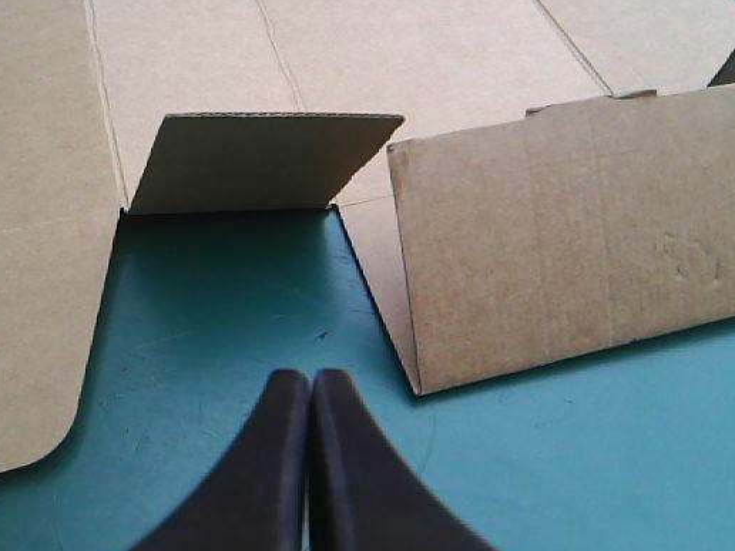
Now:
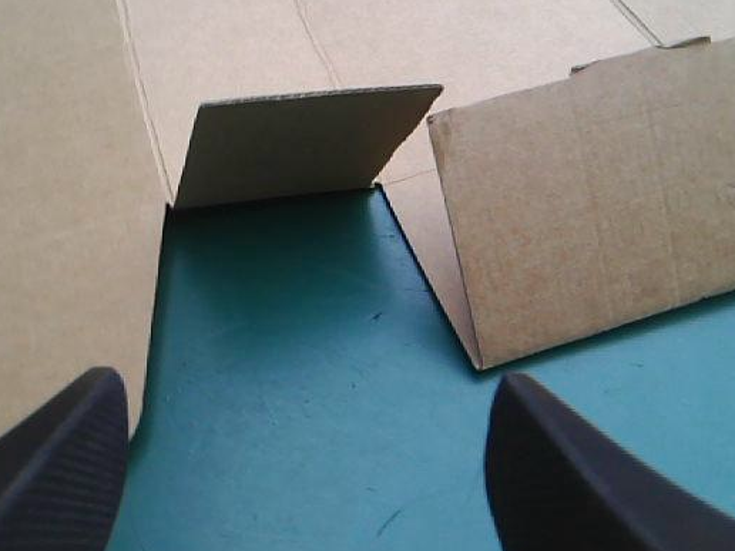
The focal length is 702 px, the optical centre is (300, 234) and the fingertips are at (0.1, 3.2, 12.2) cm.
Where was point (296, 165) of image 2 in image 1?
[255, 181]
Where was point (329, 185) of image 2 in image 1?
[286, 203]
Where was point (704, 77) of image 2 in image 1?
[649, 128]
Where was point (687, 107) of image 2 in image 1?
[632, 156]
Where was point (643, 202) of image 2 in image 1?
[585, 244]
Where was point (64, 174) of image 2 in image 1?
[18, 171]
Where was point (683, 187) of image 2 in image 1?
[623, 232]
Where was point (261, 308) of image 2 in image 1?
[208, 319]
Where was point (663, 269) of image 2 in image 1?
[599, 310]
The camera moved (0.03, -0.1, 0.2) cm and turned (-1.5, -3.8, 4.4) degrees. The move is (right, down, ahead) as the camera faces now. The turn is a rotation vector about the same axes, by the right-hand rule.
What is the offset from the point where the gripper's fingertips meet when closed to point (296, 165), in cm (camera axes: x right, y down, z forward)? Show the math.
In image 1: (255, 181)
Lens distortion: small
Corrected for the turn = (255, 181) rotated by (1.5, 3.8, -4.4) degrees = (297, 164)
Disparity in x = 297 - 296 = 1 px, too small to triangulate
Estimated depth ~ 29.1 cm
Right of the camera = (x - centre x) * depth / focal length = (296 - 300) * 29.1 / 702 = -0.2 cm
Down from the camera = (y - centre y) * depth / focal length = (165 - 234) * 29.1 / 702 = -2.9 cm
From the fingertips = (right, down, depth) - fingertips = (-0.2, -2.9, 29.1) - (0.1, 3.2, 12.2) = (-0.3, -6.1, 16.9) cm
Would closing now pinch that exact spot? no
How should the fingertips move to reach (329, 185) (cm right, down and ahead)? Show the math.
In image 1: (286, 203)
Lens distortion: small
Corrected for the turn = (286, 203) rotated by (1.5, 3.8, -4.4) degrees = (330, 184)
Disparity in x = 330 - 329 = 1 px, too small to triangulate
Estimated depth ~ 32.1 cm
Right of the camera = (x - centre x) * depth / focal length = (329 - 300) * 32.1 / 702 = 1.3 cm
Down from the camera = (y - centre y) * depth / focal length = (185 - 234) * 32.1 / 702 = -2.2 cm
From the fingertips = (right, down, depth) - fingertips = (1.3, -2.2, 32.1) - (0.1, 3.2, 12.2) = (1.2, -5.4, 19.9) cm
Would closing now pinch that exact spot? no
